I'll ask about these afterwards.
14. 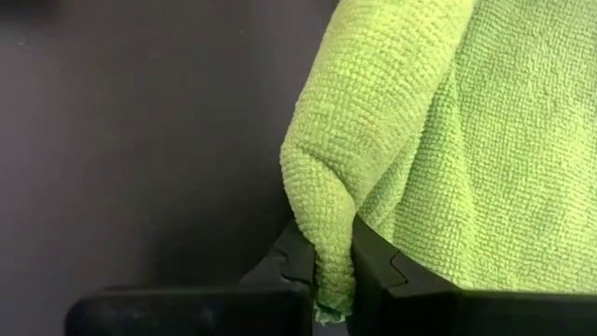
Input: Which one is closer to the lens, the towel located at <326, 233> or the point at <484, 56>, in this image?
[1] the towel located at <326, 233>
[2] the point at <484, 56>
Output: 1
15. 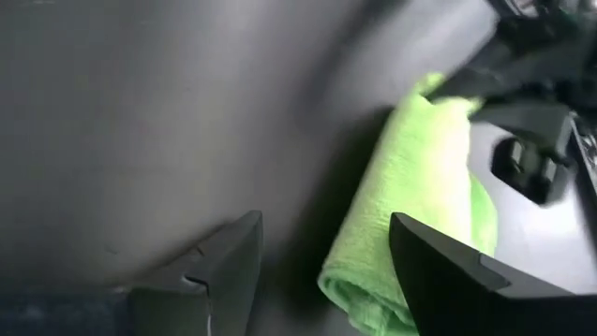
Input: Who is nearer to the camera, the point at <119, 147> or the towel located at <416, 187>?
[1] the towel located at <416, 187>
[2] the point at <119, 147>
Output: 2
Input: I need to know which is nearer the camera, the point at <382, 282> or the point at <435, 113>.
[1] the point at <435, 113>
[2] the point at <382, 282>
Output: 2
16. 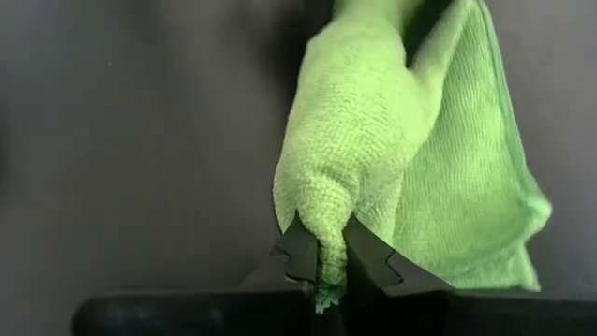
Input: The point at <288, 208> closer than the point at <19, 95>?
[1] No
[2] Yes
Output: 2
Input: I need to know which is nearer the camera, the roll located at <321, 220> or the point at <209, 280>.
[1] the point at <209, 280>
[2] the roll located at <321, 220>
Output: 2
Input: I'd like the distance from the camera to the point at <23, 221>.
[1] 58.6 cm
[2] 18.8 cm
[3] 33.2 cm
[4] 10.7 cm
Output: 4
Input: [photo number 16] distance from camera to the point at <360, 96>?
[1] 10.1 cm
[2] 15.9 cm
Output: 1
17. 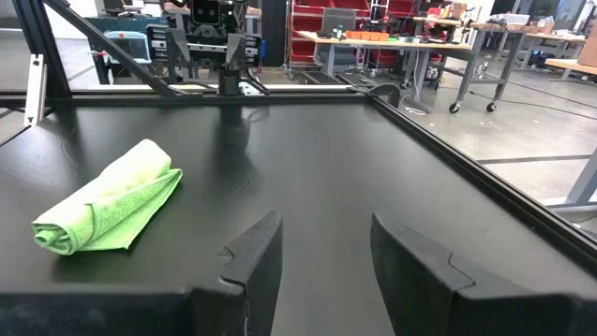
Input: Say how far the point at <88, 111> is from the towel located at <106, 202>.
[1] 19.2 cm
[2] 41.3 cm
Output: 2
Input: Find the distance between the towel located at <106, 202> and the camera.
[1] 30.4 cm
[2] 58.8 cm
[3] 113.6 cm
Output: 1
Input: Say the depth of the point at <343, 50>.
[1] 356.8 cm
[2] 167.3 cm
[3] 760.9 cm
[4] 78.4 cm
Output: 1
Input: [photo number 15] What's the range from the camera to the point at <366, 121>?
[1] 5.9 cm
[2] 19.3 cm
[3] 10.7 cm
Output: 2
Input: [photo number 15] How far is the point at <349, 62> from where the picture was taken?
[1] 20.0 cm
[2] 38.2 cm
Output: 1
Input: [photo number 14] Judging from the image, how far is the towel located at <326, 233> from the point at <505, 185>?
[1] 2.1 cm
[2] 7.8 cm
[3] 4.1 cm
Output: 2
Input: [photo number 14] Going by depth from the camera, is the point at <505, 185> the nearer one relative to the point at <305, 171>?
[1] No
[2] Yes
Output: 1
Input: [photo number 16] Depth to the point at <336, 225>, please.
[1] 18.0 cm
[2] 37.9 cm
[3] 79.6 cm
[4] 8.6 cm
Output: 4
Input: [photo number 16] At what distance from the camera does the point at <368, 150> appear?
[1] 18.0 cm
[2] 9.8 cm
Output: 2
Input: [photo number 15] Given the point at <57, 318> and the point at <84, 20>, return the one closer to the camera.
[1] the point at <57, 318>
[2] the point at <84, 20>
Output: 1
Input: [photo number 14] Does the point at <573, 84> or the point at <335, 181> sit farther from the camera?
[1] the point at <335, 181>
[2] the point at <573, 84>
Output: 2
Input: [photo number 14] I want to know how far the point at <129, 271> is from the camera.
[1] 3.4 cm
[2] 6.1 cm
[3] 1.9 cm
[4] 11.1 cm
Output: 4
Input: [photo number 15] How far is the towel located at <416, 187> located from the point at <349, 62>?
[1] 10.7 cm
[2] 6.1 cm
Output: 1
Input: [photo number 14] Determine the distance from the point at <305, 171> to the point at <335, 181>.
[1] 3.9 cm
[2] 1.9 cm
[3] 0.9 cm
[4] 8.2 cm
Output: 3
